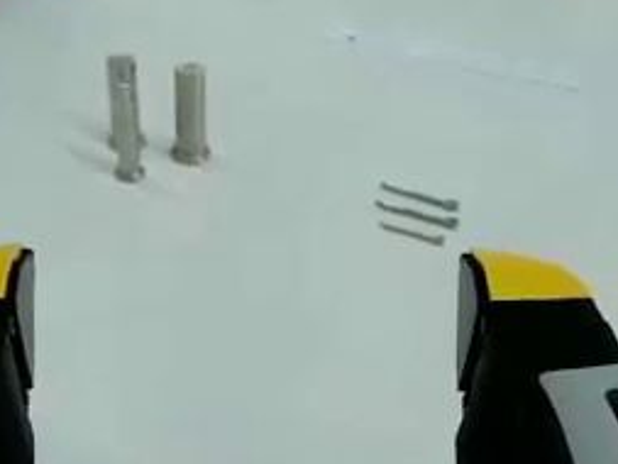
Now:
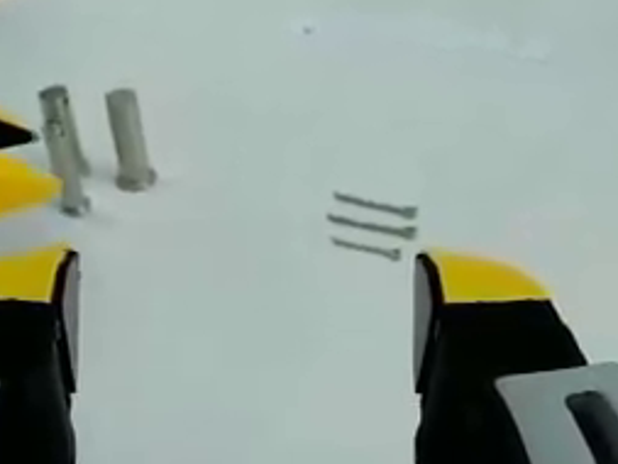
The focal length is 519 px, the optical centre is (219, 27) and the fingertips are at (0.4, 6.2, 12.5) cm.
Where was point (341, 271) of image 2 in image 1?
[387, 254]
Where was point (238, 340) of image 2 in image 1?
[292, 307]
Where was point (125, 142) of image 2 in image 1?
[187, 116]
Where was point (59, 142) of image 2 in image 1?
[126, 109]
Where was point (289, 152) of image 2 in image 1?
[337, 144]
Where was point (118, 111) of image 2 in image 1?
[185, 84]
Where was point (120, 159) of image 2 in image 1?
[179, 133]
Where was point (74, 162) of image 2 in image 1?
[134, 131]
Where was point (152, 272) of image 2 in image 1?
[208, 239]
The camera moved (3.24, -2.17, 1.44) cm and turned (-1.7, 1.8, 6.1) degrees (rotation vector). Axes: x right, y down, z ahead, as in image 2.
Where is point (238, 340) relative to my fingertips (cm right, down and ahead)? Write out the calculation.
In image 1: (292, 307)
Lens distortion: too large to triangulate
Estimated depth ≈ 20.6 cm
Right of the camera ≈ 0.8 cm
Down from the camera ≈ 14.3 cm
Offset = (right, down, depth) − fingertips = (0.8, 14.3, 20.6) − (0.4, 6.2, 12.5) = (0.4, 8.1, 8.1) cm
Would closing now pinch that exact spot? no
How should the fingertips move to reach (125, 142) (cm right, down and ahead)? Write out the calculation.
In image 1: (187, 116)
Lens distortion: small
Corrected for the turn = (187, 116) rotated by (1.7, -1.8, -6.1) degrees = (180, 104)
Shift in x = 180 − 125 = 55 px
Pixels from centre = 180 − 219 = -39 px
Depth = (focal length × move right − pixels from centre × move ahead) / shift = (519 × 3.24 − (-39) × 1.44) / 55 = (1681.56 − (-56.16)) / 55 = 1737.72 / 55 = 31.6 cm
Right of the camera ≈ -5.9 cm
Down from the camera ≈ 7.2 cm
Offset = (right, down, depth) − fingertips = (-5.9, 7.2, 31.6) − (0.4, 6.2, 12.5) = (-6.3, 1.0, 19.1) cm
Would closing now pinch that exact spot? no
